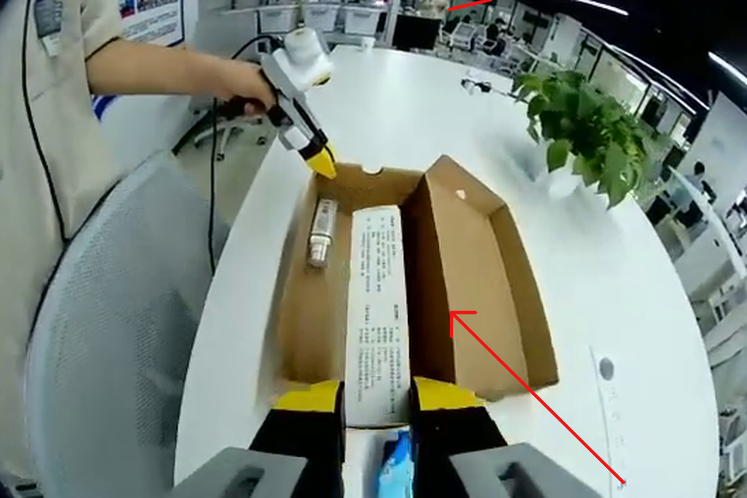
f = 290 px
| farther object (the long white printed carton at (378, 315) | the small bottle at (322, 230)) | The small bottle |
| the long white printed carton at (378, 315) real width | 2.7 cm |
